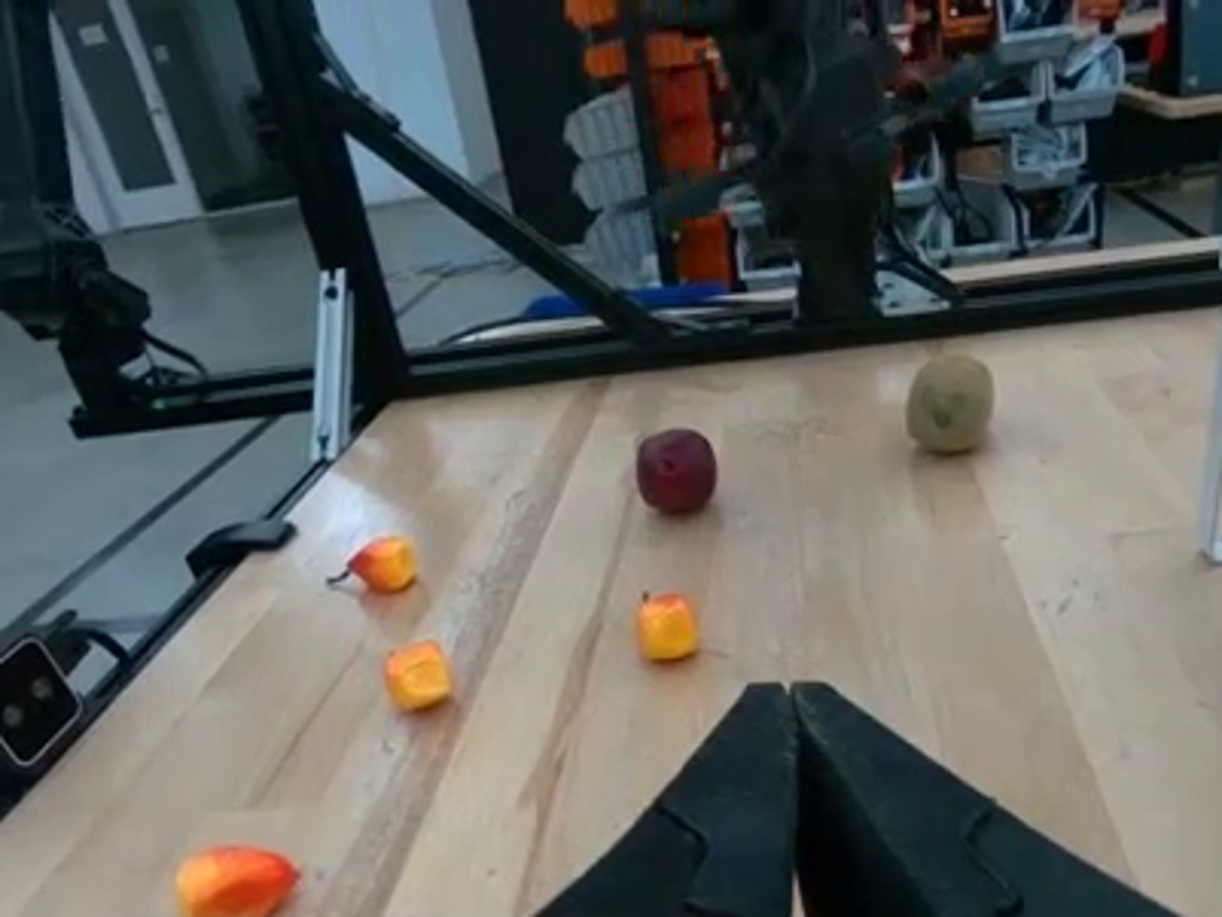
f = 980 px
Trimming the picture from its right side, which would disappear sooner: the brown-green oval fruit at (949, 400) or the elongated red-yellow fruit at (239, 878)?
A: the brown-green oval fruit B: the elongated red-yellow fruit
A

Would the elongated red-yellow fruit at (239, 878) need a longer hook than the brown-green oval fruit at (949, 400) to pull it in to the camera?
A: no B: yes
A

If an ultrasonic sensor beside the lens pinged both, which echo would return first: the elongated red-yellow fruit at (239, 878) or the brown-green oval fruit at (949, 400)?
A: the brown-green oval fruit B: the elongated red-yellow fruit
B

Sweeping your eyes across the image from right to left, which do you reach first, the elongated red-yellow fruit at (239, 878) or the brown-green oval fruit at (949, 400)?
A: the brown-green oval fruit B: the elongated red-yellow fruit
A

